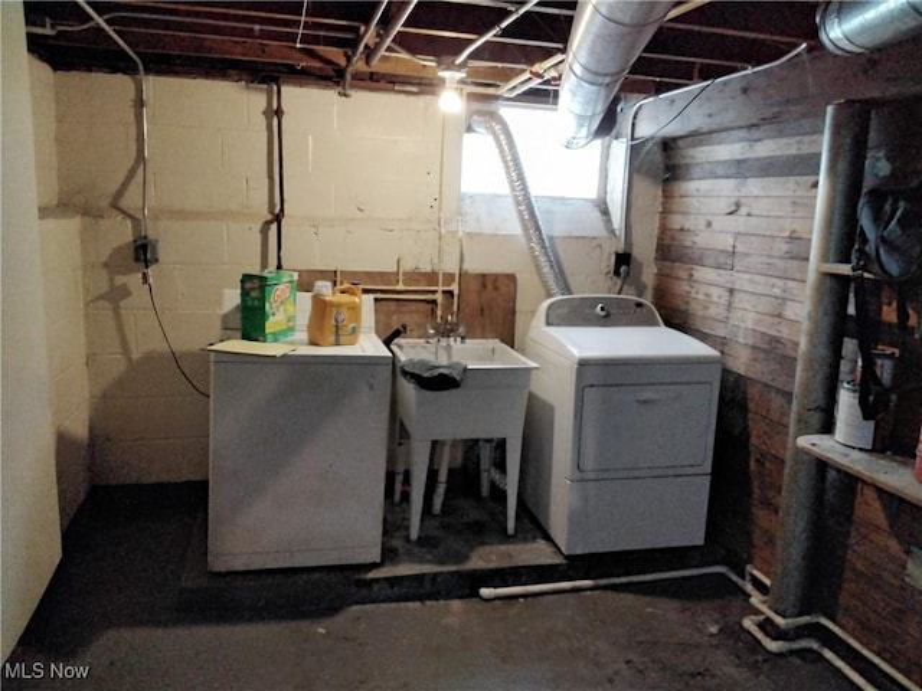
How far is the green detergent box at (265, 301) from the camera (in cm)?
261.5
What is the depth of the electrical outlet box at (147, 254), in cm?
317.0
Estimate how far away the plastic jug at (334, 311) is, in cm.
267.0
